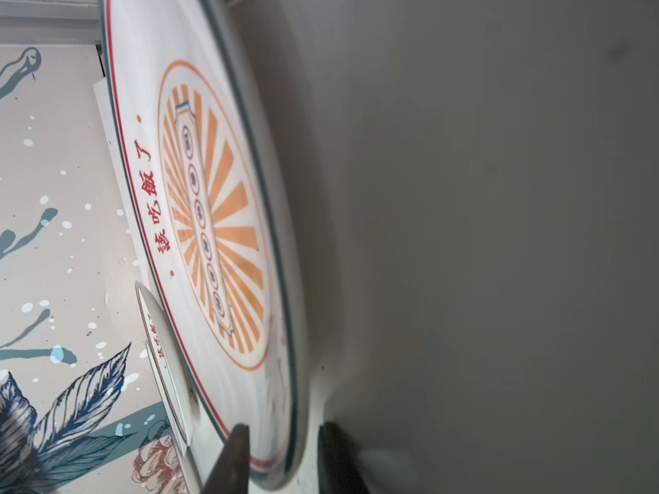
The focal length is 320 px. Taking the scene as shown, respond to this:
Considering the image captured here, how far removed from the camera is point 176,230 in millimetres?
169

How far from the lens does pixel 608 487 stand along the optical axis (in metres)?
0.043

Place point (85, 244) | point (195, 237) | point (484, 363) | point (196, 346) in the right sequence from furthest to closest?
1. point (85, 244)
2. point (196, 346)
3. point (195, 237)
4. point (484, 363)

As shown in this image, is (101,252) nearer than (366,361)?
No

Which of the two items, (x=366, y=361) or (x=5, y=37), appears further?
(x=5, y=37)

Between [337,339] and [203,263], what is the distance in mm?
84

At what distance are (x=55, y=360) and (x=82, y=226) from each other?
0.210 metres

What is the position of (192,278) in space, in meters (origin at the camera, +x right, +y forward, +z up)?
(-0.075, 0.167, -0.016)

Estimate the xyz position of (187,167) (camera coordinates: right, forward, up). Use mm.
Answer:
(-56, 121, 29)

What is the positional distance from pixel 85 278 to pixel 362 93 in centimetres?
53.6

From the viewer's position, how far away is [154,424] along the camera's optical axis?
584 mm

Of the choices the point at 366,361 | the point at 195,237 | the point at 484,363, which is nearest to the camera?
the point at 484,363

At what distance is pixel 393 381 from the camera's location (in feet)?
0.223

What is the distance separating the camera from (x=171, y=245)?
0.179 m

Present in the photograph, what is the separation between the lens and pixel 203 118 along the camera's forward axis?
0.098 m

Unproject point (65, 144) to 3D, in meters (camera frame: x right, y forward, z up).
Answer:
(-0.341, 0.374, 0.124)

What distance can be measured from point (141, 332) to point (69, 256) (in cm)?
16.8

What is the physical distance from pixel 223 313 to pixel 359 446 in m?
0.077

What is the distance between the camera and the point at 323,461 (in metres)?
0.078

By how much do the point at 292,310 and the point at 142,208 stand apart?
0.172 m

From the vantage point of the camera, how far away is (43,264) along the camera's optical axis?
15.60 inches

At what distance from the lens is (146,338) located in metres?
0.522
